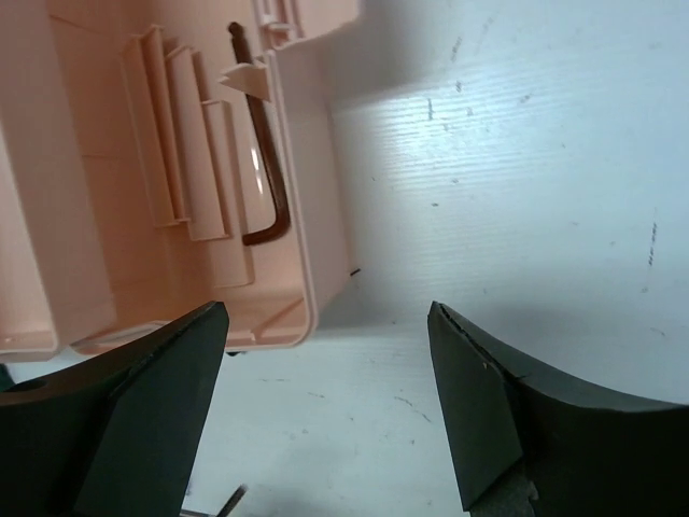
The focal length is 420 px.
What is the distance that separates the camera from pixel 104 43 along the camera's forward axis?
36.6 centimetres

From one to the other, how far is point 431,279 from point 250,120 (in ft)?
0.652

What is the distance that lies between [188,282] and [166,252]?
36mm

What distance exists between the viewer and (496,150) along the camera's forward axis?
294 mm

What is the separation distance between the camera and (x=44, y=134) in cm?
24.3

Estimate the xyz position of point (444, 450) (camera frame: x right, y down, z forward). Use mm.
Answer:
(81, 152, 343)

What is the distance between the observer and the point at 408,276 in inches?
13.02

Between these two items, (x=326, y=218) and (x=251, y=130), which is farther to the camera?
(x=251, y=130)

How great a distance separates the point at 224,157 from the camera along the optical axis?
360 mm

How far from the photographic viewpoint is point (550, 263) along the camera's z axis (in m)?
0.293

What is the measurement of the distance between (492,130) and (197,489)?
17.82 inches

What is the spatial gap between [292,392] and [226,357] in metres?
0.075

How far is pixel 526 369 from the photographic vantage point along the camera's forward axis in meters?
0.088

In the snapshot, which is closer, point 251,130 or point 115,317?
point 115,317

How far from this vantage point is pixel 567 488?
6.2 cm

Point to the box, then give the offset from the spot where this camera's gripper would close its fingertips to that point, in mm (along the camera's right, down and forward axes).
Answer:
(312, 215), offset (-13, -46, 108)

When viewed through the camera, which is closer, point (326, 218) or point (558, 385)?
point (558, 385)

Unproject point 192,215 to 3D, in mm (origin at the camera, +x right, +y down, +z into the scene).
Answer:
(-136, -44, 374)
